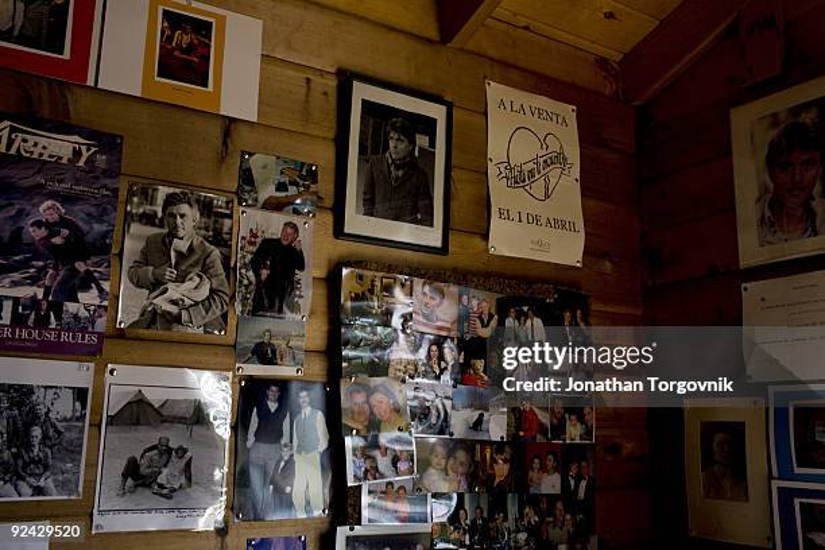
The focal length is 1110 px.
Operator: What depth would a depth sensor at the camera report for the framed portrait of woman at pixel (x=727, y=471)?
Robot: About 2.60 m.
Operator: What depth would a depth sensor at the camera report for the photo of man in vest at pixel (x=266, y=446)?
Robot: About 2.27 m.
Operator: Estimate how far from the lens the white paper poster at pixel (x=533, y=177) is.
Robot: About 2.71 m.
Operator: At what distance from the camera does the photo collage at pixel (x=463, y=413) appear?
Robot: About 2.49 m.
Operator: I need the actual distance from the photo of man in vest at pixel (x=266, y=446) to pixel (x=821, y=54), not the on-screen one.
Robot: About 1.51 m.
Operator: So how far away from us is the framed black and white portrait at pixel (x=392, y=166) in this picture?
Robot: About 2.50 m.
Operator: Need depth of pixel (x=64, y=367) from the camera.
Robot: About 2.11 m.
